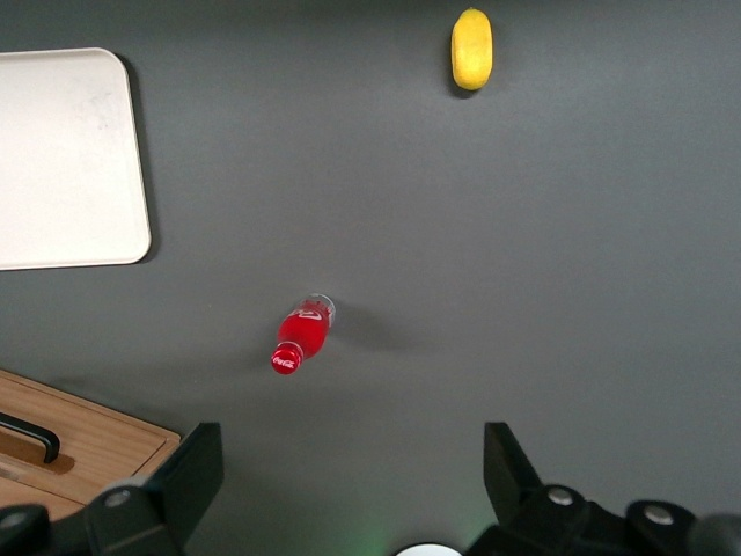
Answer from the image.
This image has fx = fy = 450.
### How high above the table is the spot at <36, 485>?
About 15.8 cm.

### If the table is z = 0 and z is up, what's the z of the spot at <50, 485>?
About 15.4 cm.

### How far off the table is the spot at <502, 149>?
About 0.0 cm.

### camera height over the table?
About 59.7 cm.

